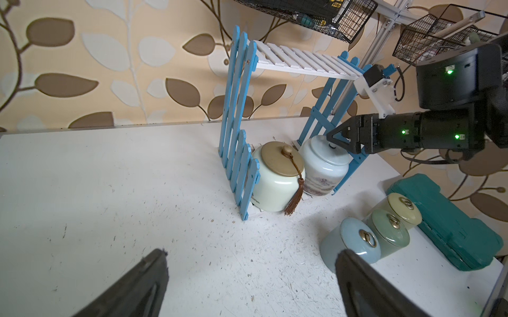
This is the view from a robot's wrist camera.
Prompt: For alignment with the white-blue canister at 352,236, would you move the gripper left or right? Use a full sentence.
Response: To line up with the white-blue canister at 352,236, the gripper must shift right.

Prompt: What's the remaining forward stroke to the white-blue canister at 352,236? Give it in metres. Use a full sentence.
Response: Measured along the approach axis, the fingertips are short of the white-blue canister at 352,236 by 0.169 metres.

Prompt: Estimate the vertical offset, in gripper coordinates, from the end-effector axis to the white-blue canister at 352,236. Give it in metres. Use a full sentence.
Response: For the arm to point straight at the white-blue canister at 352,236, its up/down shift in gripper coordinates is 0.182 metres down.

